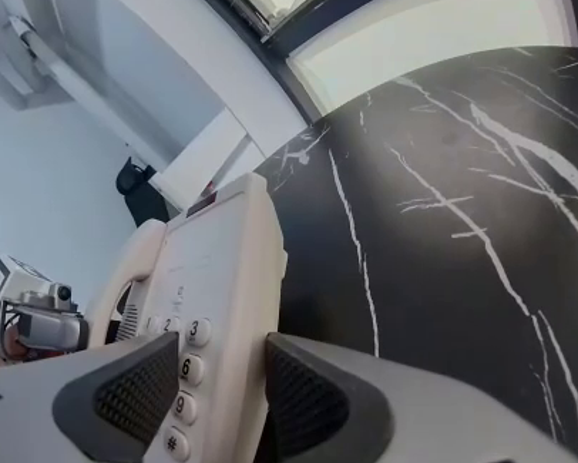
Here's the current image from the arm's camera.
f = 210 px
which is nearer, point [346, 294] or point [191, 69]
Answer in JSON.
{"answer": "point [346, 294]"}

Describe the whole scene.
A gripper with dark textured finger pads is positioned around a white corded-style desk telephone with a push-button keypad. Beside it is a black surface with white marble-like veins, and pale walls and panels are visible in the background. The view is tilted, and some equipment with a small camera-like device sits at the left edge.

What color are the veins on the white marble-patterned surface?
The marble-patterned surface is actually black, and its veins are white.

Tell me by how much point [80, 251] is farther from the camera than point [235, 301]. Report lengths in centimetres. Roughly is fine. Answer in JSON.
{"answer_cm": 98}

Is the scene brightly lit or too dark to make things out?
Brightly lit

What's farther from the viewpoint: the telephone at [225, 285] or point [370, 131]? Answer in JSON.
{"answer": "point [370, 131]"}

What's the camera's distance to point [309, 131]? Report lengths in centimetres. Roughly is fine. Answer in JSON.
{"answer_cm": 40}

